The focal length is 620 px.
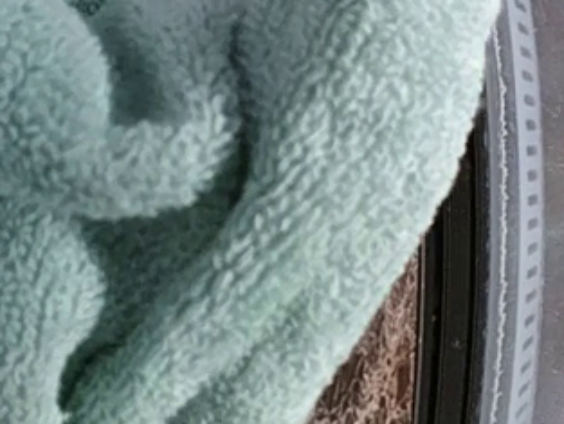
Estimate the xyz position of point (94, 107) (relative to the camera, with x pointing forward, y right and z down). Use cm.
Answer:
(6.1, -1.9, -1.1)

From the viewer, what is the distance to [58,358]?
67 mm

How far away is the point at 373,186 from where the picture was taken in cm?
7.0

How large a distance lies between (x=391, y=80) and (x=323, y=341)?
32mm

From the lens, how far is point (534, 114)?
0.271 meters

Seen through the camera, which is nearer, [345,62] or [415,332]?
[345,62]

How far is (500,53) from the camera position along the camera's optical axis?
236mm

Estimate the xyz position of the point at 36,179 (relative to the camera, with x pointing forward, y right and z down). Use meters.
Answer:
(0.061, -0.025, -0.003)

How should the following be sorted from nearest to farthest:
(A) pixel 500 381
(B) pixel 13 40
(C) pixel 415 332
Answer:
1. (B) pixel 13 40
2. (C) pixel 415 332
3. (A) pixel 500 381

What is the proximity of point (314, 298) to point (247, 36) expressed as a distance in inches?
1.22

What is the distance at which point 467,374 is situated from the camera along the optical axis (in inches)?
8.86

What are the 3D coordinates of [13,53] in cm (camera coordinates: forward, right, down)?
(5.6, -2.7, -1.6)

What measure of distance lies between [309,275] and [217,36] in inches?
1.14

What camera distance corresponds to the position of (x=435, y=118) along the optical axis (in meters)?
0.070

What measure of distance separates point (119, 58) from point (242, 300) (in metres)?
0.031

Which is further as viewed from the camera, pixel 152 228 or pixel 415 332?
pixel 415 332

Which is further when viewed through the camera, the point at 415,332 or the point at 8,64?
the point at 415,332

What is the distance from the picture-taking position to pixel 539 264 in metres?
0.278

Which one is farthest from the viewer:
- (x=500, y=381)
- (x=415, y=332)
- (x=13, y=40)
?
(x=500, y=381)

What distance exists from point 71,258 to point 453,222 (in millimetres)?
162

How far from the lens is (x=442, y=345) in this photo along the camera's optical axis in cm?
20.4

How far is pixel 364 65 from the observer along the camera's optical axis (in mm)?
65
